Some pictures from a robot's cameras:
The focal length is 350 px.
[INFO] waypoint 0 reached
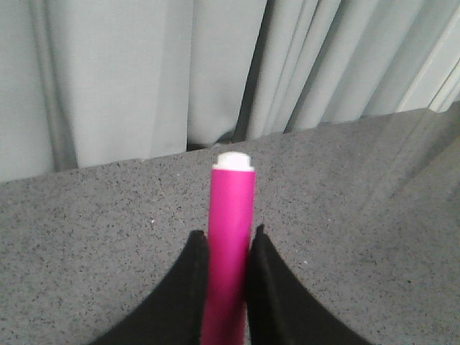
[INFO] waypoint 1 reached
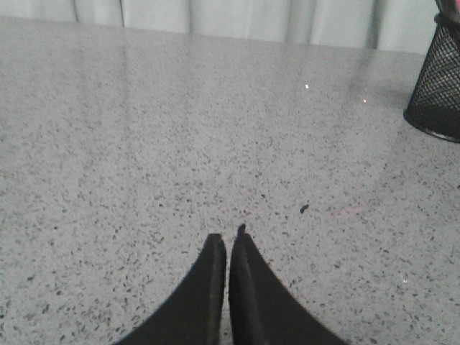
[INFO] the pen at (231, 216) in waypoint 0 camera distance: 103 mm.
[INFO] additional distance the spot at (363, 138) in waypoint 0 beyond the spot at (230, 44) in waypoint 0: 178 mm.
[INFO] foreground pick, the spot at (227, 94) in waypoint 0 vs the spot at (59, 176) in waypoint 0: The spot at (59, 176) in waypoint 0.
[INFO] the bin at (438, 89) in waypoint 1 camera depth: 325 mm.
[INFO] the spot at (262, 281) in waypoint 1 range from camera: 84 mm.
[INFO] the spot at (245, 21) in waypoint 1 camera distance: 566 mm.
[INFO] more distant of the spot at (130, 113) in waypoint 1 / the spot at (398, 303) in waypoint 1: The spot at (130, 113) in waypoint 1.
